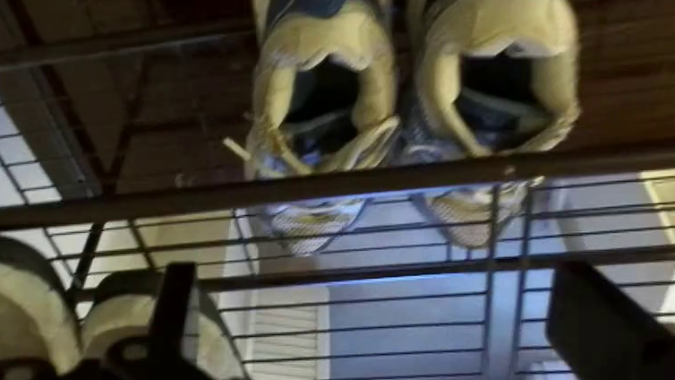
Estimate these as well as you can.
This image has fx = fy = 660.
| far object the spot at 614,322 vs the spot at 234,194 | the spot at 234,194 |
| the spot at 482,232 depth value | 20.9 inches |
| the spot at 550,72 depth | 14.6 inches |
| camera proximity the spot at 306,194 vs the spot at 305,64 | the spot at 306,194 |
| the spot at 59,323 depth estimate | 13.4 inches |
